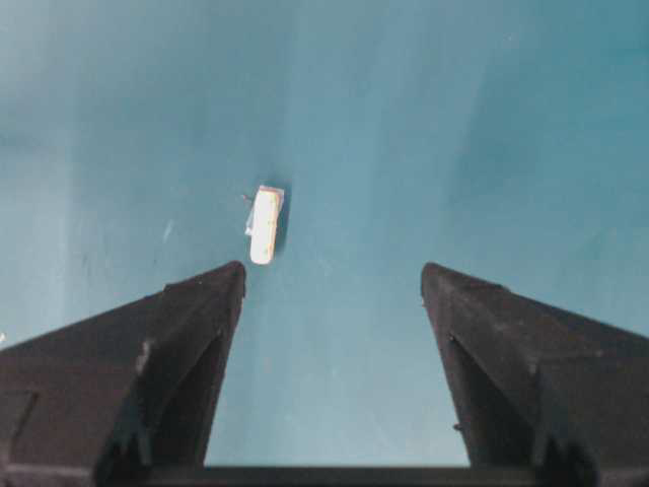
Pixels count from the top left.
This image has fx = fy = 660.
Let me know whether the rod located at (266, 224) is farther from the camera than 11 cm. Yes.
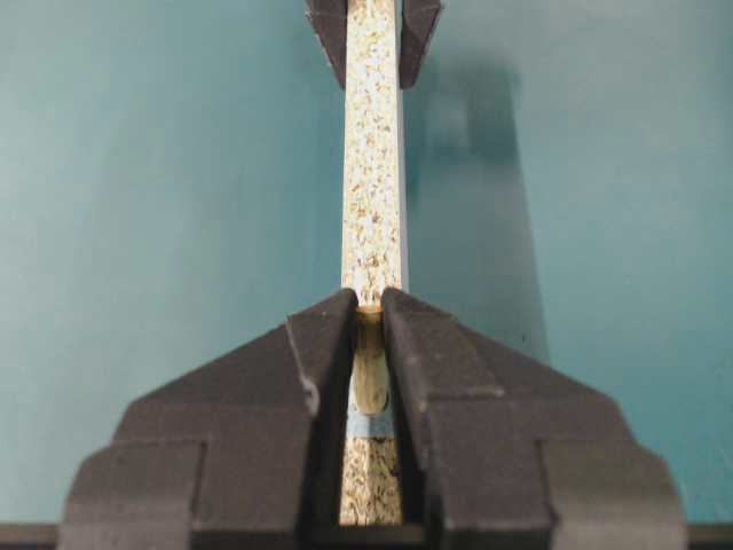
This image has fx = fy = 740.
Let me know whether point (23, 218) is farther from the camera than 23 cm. Yes.
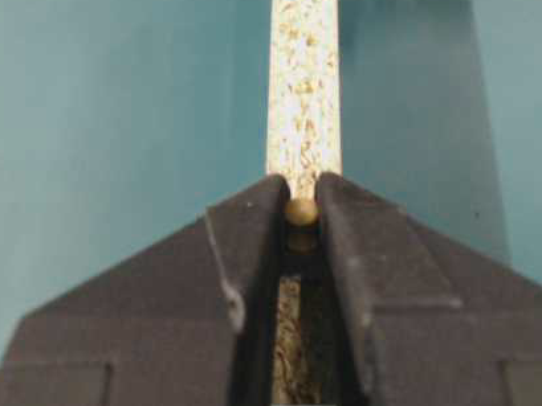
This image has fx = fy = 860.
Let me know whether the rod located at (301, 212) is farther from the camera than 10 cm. Yes.
